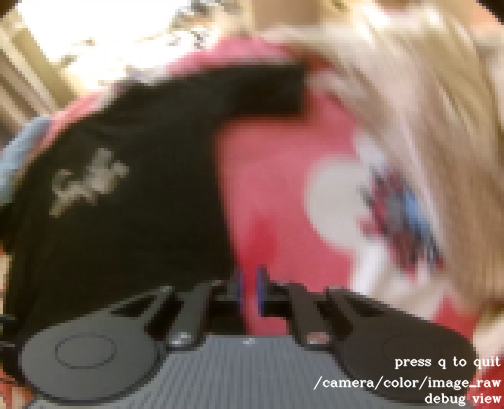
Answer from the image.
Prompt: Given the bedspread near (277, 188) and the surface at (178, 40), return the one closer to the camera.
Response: bedspread near (277, 188)

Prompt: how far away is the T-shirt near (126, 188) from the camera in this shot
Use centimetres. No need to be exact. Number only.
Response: 28

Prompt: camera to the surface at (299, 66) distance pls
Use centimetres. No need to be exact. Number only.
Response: 33

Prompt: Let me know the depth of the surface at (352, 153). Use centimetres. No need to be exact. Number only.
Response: 25

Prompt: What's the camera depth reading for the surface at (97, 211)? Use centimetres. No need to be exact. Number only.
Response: 27

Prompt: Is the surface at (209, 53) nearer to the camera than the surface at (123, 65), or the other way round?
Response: surface at (209, 53)

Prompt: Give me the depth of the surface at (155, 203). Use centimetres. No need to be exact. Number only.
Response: 25

